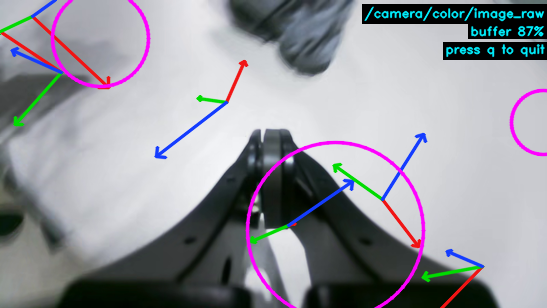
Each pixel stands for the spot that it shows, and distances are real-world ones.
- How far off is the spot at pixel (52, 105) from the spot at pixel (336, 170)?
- The distance of the spot at pixel (336, 170) from the spot at pixel (52, 105) is about 0.339 m.
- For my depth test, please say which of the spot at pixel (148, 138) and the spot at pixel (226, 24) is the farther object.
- When the spot at pixel (148, 138) and the spot at pixel (226, 24) are compared by camera distance, the farther is the spot at pixel (226, 24).
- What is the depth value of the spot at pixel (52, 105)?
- The camera sees the spot at pixel (52, 105) at a depth of 0.260 m.
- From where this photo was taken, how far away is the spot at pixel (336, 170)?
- The z-distance from the camera to the spot at pixel (336, 170) is 0.300 m.
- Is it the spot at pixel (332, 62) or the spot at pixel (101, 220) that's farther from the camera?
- Between the spot at pixel (332, 62) and the spot at pixel (101, 220), the greater distance from the camera belongs to the spot at pixel (332, 62).
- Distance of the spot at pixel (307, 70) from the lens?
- The distance from the camera to the spot at pixel (307, 70) is 0.332 m.
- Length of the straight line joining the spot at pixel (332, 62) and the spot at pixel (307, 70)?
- A string stretched from the spot at pixel (332, 62) to the spot at pixel (307, 70) would measure 0.041 m.
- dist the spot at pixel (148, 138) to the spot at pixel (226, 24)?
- The spot at pixel (148, 138) and the spot at pixel (226, 24) are 0.190 m apart.
